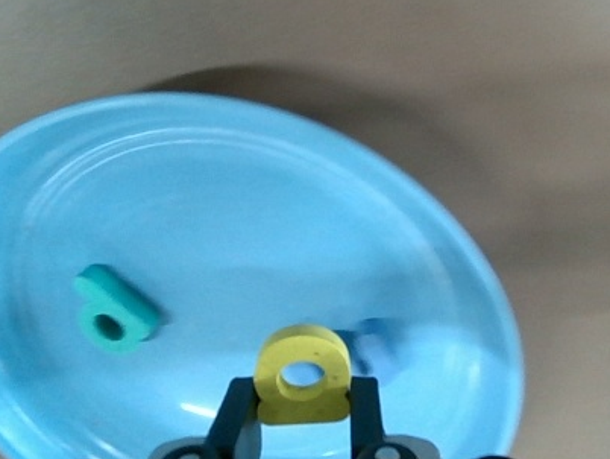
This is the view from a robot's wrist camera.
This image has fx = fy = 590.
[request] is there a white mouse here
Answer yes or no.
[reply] no
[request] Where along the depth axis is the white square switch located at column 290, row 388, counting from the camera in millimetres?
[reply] I don't see any white square switch in this image.
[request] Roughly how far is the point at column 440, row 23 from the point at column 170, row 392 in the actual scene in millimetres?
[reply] The direct distance between the point at column 440, row 23 and the point at column 170, row 392 works out to 169 mm.
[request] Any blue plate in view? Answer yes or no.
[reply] yes
